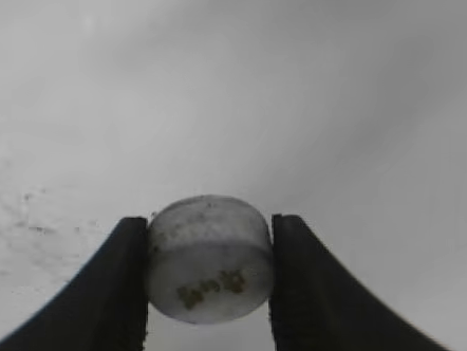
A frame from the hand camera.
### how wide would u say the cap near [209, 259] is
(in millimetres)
Looks like 26 millimetres.

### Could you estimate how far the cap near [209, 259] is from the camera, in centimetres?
10.8 centimetres.

